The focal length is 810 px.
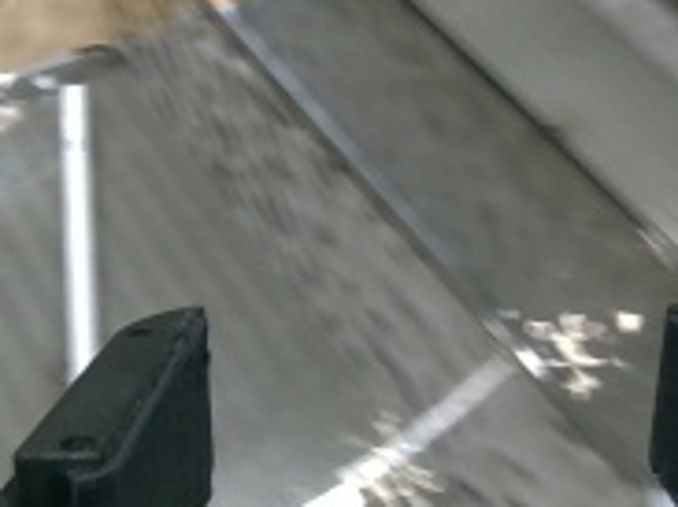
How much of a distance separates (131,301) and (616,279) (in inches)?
5.74

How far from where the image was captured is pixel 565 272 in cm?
22.4

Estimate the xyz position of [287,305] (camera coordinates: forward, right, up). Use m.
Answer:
(0.258, -0.016, -0.017)

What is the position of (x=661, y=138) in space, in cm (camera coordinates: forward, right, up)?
(32.3, 13.1, 4.6)

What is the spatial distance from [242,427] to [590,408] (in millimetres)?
105

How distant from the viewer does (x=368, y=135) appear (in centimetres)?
28.8

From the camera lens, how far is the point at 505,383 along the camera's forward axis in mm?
176

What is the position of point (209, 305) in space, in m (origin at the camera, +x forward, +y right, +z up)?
(0.257, -0.041, -0.017)

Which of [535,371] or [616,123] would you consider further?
[616,123]

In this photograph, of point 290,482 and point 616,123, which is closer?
point 290,482

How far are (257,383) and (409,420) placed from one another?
47 mm

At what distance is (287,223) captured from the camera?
244 millimetres

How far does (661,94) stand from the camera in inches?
13.37

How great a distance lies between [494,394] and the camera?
0.597ft

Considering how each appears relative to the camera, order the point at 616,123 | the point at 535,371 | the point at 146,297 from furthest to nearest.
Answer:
1. the point at 616,123
2. the point at 146,297
3. the point at 535,371

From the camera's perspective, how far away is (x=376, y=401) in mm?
239

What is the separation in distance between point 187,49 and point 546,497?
171 millimetres

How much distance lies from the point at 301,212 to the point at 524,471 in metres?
0.095

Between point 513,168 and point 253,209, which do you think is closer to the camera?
point 513,168

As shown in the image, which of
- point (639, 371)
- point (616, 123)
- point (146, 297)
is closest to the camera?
point (639, 371)

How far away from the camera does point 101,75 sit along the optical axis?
31.3 centimetres

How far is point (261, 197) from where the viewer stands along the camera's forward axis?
0.830 ft

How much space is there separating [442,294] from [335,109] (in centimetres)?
13.7
